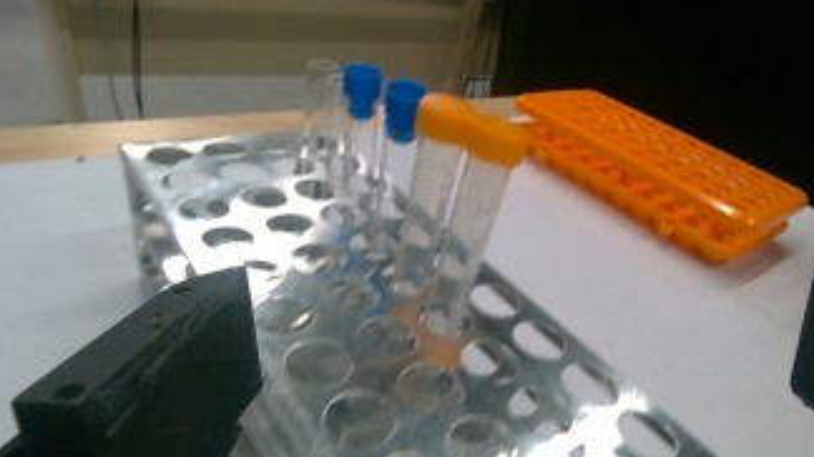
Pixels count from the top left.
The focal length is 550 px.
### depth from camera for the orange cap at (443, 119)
about 186 mm

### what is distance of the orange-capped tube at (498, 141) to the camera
about 182 mm

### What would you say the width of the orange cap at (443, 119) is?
about 20 mm

